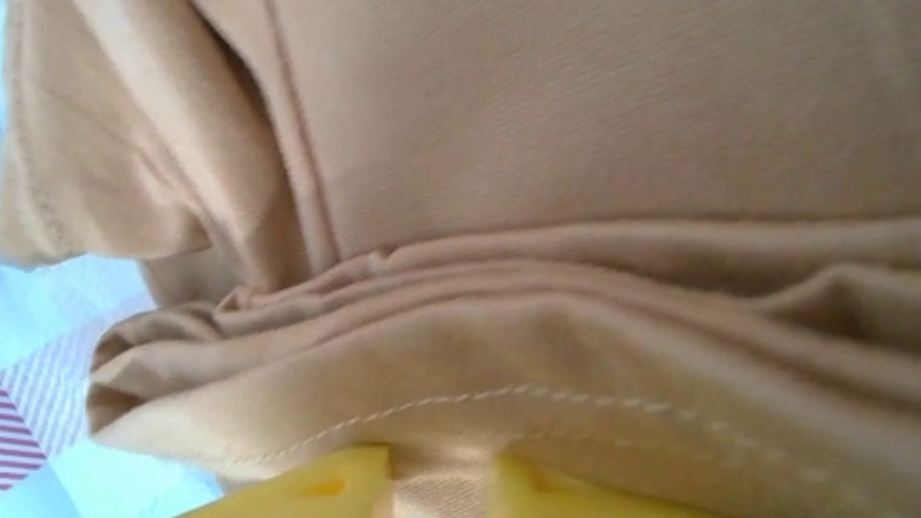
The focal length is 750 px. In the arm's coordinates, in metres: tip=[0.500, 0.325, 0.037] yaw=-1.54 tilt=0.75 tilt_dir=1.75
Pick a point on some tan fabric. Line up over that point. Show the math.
Tan fabric: pixel (582, 86)
Going straight down, the gripper lands at: (448, 471)
Error right in the picture ≈ 0.006 m
Error up in the picture ≈ 0.049 m
Picture right, in the arm's axes = (cos(yaw), sin(yaw)) = (cos(-1.54), sin(-1.54)) = (0.031, -1.000)
Picture up, in the arm's axes = (-sin(yaw), cos(yaw)) = (1.000, 0.031)
Move = error right × picture right + error up × picture up = 0.006 × (0.031, -1.000) + 0.049 × (1.000, 0.031) = (0.049, -0.004) m
Target = tip + move = (0.500, 0.325) + (0.049, -0.004) = (0.549, 0.321) m
Distance to move = √(0.049² + (-0.004)²) = 0.049 m
Lined up before moving (within 0.02 m)? 0.049 ≥ 0.02, so no
